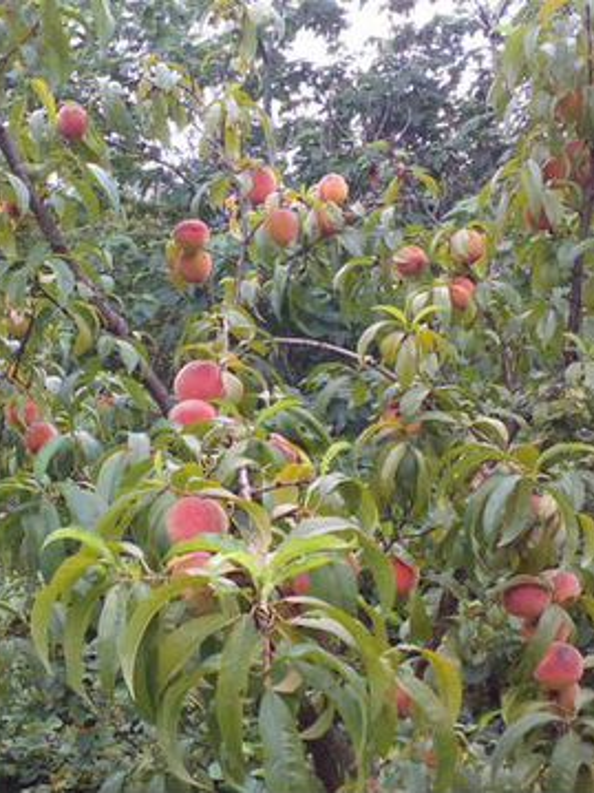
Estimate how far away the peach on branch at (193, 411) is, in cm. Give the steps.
Endpoints: (169, 417), (217, 409)
True span ≈ 5.3 cm
Apparent span = √((217 - 169)² + (417 - 409)²) = 49 px
Focal length ≈ 1040 px
Depth = focal length · true span / apparent span = 1040 · 5.3 / 49 = 112.5 cm
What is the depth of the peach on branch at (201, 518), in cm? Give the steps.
Endpoints: (166, 518), (228, 519)
True span ≈ 5.0 cm
Apparent span = √((228 - 166)² + (519 - 518)²) = 62 px
Depth = focal length · true span / apparent span = 1040 · 5.0 / 62 = 83.9 cm
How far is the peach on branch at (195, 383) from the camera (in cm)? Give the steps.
Endpoints: (172, 384), (225, 384)
True span ≈ 6.1 cm
Apparent span = 225 - 172 = 53 px
Depth = focal length · true span / apparent span = 1040 · 6.1 / 53 = 119.7 cm
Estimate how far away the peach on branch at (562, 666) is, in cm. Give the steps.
Endpoints: (535, 667), (585, 667)
True span ≈ 5.3 cm
Apparent span = 585 - 535 = 50 px
Depth = focal length · true span / apparent span = 1040 · 5.3 / 50 = 110.2 cm
